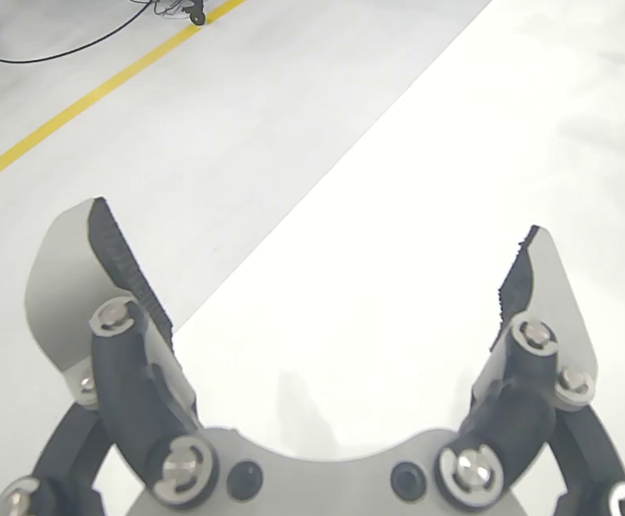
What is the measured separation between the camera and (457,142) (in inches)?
14.43

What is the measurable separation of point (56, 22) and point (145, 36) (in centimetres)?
77.0

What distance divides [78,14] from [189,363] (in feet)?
8.933

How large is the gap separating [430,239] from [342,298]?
0.090 m

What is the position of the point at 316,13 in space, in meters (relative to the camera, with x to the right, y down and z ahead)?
(0.013, -1.166, 1.694)

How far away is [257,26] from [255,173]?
958 millimetres

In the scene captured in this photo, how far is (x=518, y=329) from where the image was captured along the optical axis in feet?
0.290

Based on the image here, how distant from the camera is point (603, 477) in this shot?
73 mm

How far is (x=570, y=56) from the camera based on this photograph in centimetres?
41.0

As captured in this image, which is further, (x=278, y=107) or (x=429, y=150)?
(x=278, y=107)

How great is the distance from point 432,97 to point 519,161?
123 mm

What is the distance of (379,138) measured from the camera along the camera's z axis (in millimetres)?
381

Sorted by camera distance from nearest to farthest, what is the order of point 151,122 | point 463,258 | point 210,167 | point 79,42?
point 463,258 → point 210,167 → point 151,122 → point 79,42

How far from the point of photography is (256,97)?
1438mm

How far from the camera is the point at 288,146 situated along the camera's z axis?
127.2 centimetres

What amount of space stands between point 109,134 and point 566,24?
1535 millimetres

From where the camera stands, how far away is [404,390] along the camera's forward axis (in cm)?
26.3

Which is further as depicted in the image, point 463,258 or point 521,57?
point 521,57

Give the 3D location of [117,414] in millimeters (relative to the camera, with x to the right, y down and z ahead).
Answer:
(-35, 28, 73)

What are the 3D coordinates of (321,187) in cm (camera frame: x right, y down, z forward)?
(0.9, -6.6, 35.8)

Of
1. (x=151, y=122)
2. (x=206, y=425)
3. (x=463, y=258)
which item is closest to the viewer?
(x=206, y=425)

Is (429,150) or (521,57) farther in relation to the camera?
(521,57)

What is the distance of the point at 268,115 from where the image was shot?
1369 millimetres
